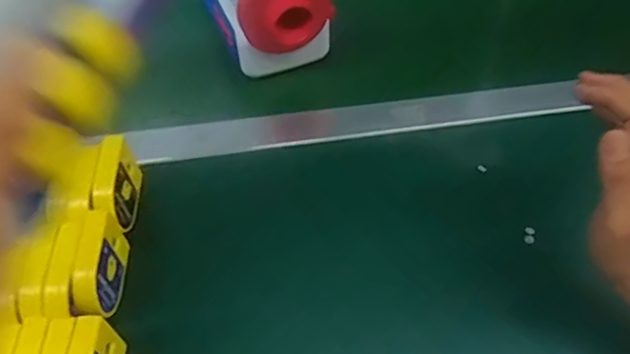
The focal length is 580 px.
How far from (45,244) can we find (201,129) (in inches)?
7.26

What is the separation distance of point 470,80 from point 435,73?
0.248 ft

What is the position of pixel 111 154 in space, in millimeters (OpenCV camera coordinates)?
(-162, -18, 484)

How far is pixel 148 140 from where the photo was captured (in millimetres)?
569

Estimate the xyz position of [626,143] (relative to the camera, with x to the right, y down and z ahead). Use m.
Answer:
(0.194, -0.021, 0.348)

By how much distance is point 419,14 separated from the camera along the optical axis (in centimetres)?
105.7

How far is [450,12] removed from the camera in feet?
3.417

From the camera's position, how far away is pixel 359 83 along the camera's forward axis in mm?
1171

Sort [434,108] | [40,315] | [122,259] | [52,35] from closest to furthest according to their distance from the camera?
[52,35] → [40,315] → [122,259] → [434,108]

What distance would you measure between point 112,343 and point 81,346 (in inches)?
1.17

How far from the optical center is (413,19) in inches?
42.04

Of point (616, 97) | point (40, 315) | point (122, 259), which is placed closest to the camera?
point (616, 97)

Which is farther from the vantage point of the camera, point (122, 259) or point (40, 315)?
point (122, 259)

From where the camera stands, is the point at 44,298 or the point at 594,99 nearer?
the point at 594,99

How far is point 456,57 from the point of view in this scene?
3.652ft

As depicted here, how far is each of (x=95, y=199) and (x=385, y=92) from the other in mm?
808

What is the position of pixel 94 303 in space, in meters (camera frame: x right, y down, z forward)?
(-0.154, 0.089, 0.423)

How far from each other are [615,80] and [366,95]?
82.7 centimetres

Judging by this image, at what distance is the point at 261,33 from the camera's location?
543 mm

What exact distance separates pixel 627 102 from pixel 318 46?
1.059 ft

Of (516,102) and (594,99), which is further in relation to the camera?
(516,102)

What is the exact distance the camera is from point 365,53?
113.1cm

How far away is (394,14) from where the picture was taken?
1062 mm
